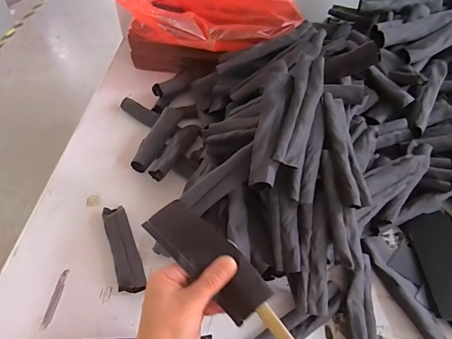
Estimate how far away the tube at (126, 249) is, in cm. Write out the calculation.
Edges: (115, 208), (134, 293)
Physical size ≈ 12.3 cm
Apparent size = √((134 − 115)² + (293 − 208)²) = 87 px
Focal length ≈ 350 px
Distance = focal length × physical size ÷ apparent size = 350 × 12.3 ÷ 87 = 49.5 cm
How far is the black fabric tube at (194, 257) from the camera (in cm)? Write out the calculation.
Edges: (161, 208), (257, 307)
Physical size ≈ 14.3 cm
Apparent size = √((257 − 161)² + (307 − 208)²) = 138 px
Distance = focal length × physical size ÷ apparent size = 350 × 14.3 ÷ 138 = 36.3 cm
